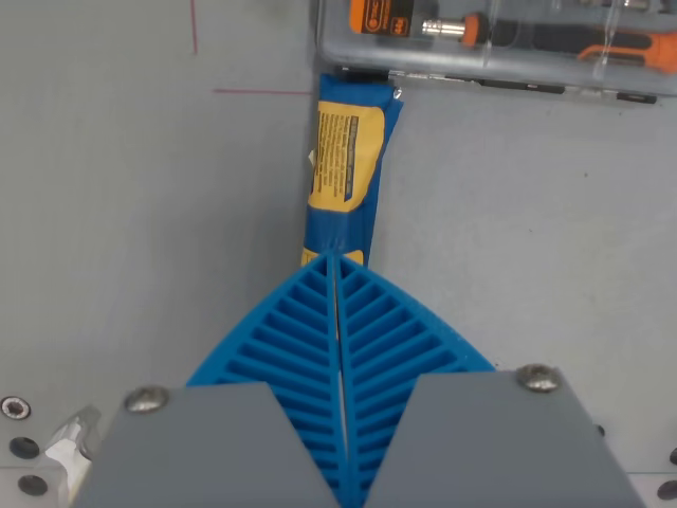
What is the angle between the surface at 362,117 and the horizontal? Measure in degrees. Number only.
12

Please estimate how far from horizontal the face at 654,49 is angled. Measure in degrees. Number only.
4

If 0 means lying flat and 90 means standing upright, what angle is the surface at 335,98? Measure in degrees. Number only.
37

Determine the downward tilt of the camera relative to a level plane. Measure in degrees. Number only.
64

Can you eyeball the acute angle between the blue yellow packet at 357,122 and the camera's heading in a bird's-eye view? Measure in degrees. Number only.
10

